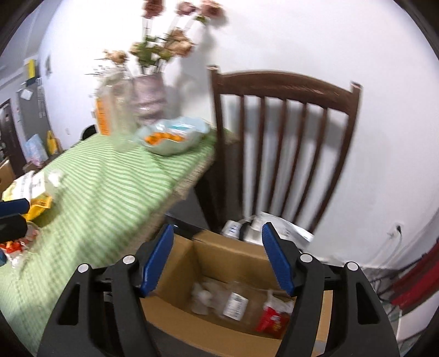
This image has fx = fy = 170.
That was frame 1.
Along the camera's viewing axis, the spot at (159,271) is 7.9 cm out.
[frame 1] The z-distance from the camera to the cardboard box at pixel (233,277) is 38.6 cm.
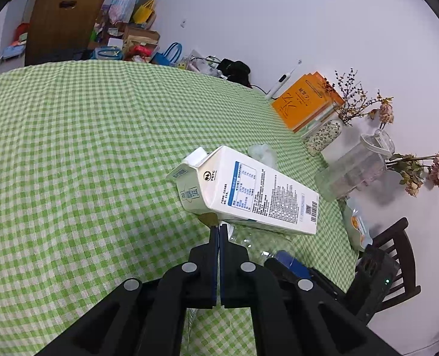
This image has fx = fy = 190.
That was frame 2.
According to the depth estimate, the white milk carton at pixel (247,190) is 19.6 cm from the camera.
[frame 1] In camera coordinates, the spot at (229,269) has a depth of 37.2 cm.
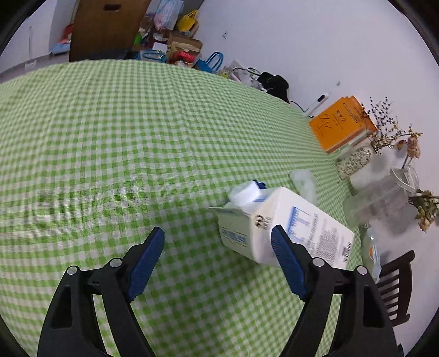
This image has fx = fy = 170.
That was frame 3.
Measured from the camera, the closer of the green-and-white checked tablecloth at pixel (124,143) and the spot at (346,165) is the green-and-white checked tablecloth at pixel (124,143).
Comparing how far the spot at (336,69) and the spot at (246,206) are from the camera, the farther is the spot at (336,69).
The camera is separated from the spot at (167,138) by 21.5 cm.
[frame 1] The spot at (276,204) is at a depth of 52.2 cm.
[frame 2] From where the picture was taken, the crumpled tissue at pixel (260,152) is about 36.6 cm away.
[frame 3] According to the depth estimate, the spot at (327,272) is 6.0 cm from the camera.
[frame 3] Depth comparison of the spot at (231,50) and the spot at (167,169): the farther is the spot at (231,50).
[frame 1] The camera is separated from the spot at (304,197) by 45.1 cm.
